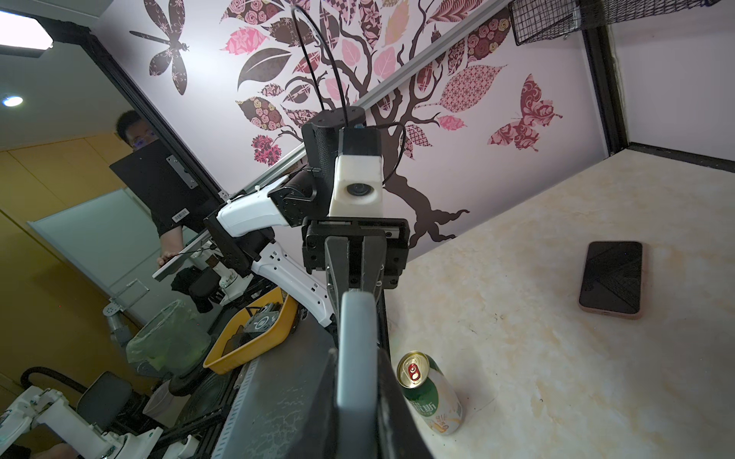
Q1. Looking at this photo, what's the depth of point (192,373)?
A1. approximately 127.5 centimeters

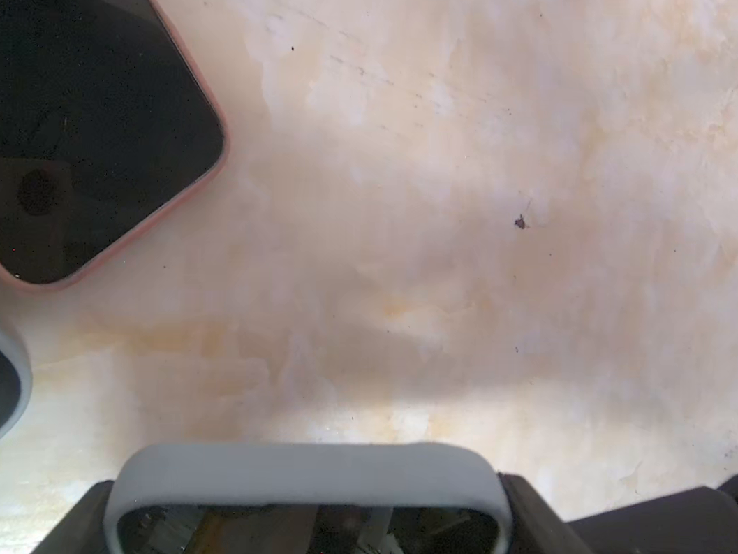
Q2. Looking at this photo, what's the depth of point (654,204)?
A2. approximately 32.3 centimeters

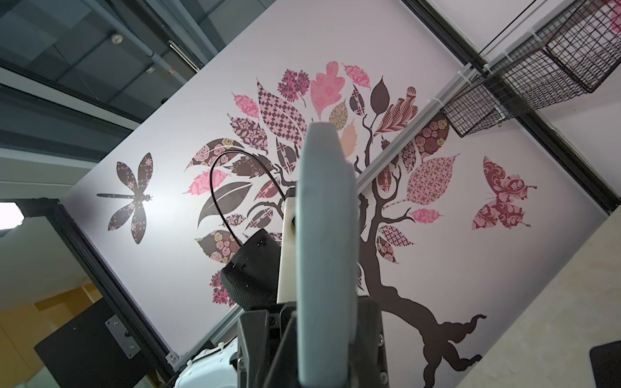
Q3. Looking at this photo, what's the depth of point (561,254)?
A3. approximately 76.6 centimeters

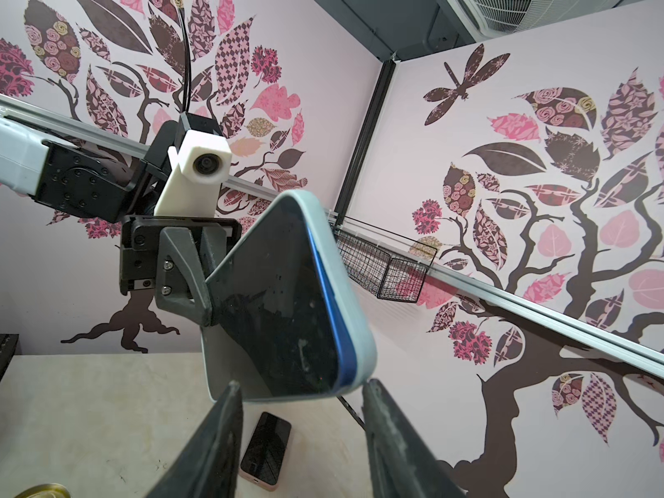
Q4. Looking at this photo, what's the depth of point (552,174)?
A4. approximately 57.4 centimeters

